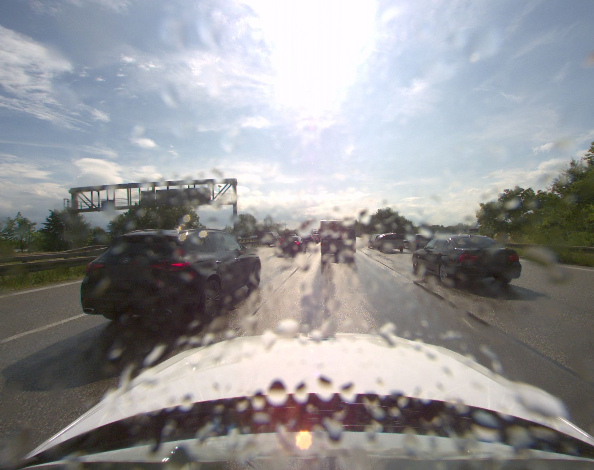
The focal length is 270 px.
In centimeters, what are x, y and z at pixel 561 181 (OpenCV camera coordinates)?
(1853, -372, 1766)

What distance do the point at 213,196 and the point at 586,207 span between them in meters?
32.5

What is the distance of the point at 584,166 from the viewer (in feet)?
55.3

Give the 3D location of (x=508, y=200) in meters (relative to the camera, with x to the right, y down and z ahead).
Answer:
(22.90, -3.72, 27.63)

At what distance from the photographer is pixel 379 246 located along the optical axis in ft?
75.2

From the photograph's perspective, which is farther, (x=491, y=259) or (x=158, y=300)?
(x=491, y=259)

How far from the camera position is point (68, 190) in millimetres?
33416

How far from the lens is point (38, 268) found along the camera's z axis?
9263 millimetres

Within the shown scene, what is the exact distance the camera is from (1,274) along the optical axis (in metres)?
8.24

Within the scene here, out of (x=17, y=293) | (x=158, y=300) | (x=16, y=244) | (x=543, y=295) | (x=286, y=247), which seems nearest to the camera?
(x=158, y=300)

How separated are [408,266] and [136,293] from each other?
10.9m

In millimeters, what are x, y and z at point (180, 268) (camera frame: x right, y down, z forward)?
(-1738, 494, 4086)

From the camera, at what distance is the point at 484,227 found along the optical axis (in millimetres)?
29726

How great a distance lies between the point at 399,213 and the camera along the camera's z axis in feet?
249

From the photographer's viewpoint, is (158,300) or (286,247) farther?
(286,247)

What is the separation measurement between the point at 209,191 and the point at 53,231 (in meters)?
31.4

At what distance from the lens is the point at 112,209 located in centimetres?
3275

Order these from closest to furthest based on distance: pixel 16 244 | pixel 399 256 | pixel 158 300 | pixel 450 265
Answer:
pixel 158 300, pixel 450 265, pixel 399 256, pixel 16 244

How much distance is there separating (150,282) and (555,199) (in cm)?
3040

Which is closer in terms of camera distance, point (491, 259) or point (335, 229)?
point (491, 259)

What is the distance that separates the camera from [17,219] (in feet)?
228

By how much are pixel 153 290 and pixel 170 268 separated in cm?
39

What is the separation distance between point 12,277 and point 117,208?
2723 cm
